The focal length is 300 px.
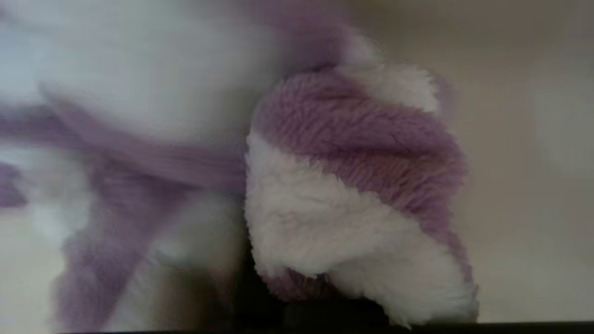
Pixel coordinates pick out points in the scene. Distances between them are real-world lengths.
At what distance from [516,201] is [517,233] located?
1.1 centimetres

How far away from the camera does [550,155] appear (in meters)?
0.084

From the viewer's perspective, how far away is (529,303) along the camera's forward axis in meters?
0.099

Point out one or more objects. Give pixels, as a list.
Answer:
- towel [352, 185]

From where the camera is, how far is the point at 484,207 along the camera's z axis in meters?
0.092

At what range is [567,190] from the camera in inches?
3.39

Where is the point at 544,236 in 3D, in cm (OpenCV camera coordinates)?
(7.7, 2.2, 9.2)

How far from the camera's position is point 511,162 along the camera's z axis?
8.6cm

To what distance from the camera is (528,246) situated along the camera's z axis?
0.306 feet

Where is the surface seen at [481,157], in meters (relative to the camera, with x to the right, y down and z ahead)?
(0.055, -0.003, 0.088)

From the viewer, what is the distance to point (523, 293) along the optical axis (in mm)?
98

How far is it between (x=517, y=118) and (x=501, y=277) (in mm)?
53

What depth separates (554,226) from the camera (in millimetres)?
90
